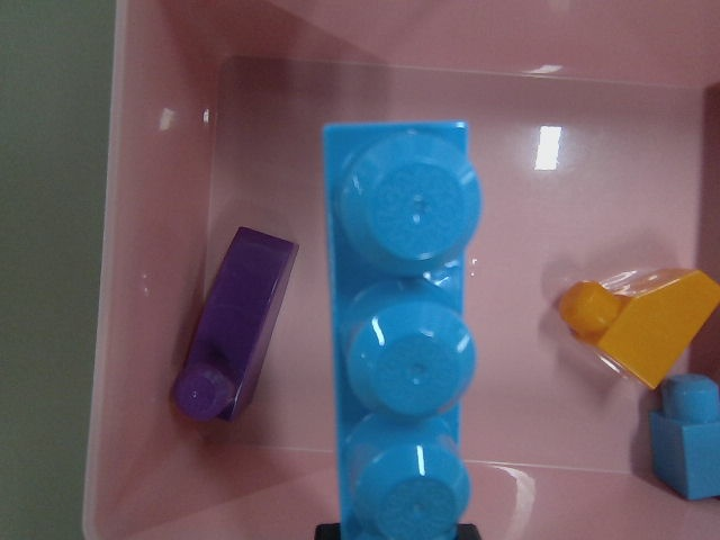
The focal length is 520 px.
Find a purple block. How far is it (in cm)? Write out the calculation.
Pixel: (216, 383)
Edge pixels: (203, 420), (265, 234)
Size in pixels = √((265 - 203)² + (420 - 234)²) = 196 px
Physical size ≈ 9.7 cm
Distance from the camera = focal length · physical size / size in pixels = 520 · 9.7 / 196 = 25.7 cm
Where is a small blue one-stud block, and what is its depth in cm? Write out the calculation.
Pixel: (686, 428)
Edge pixels: (685, 375), (685, 496)
Size in pixels = 496 - 375 = 121 px
Physical size ≈ 6.3 cm
Distance from the camera = focal length · physical size / size in pixels = 520 · 6.3 / 121 = 27.1 cm
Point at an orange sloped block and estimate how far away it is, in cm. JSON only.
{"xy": [644, 323], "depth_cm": 26.7}
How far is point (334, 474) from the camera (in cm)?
28.0
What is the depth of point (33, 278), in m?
0.304
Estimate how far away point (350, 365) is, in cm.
10.8
